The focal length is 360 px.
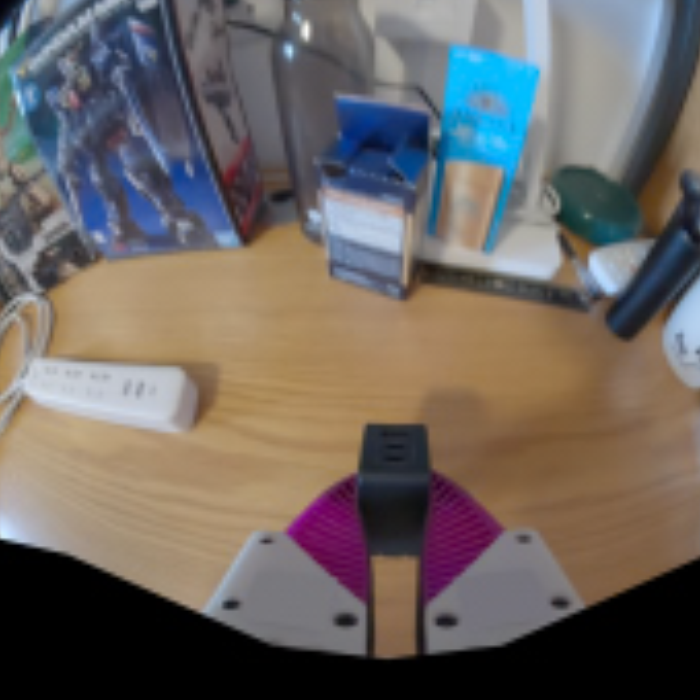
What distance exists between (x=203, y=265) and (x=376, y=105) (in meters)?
0.22

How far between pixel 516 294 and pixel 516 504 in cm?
17.2

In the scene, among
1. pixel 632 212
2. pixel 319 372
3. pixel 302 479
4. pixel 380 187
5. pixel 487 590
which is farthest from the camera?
pixel 632 212

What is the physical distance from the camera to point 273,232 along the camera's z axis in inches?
13.26

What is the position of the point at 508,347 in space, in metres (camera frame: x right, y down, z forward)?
(0.121, -0.001, 0.258)

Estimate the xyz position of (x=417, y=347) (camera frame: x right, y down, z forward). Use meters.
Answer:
(0.050, -0.001, 0.264)

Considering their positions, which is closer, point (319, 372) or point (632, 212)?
point (319, 372)

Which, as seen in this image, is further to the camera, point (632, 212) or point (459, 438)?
point (632, 212)

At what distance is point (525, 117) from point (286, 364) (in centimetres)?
23.5

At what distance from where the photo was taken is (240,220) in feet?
1.00

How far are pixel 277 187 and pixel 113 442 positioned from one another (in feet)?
1.02

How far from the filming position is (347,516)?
0.12 metres

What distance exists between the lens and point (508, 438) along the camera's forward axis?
225 millimetres

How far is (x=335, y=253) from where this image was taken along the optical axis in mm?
267

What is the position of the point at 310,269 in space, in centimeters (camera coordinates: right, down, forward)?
(-3.5, -7.0, 30.9)

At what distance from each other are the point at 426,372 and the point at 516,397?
0.227ft

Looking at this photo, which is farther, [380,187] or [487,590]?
[380,187]

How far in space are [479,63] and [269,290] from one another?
9.32 inches

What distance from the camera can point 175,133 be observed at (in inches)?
8.05

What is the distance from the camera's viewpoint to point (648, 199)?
1.013ft

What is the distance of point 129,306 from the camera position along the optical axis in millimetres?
308

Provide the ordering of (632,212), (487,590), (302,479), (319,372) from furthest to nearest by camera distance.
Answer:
(632,212)
(319,372)
(302,479)
(487,590)

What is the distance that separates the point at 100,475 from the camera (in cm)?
22.8
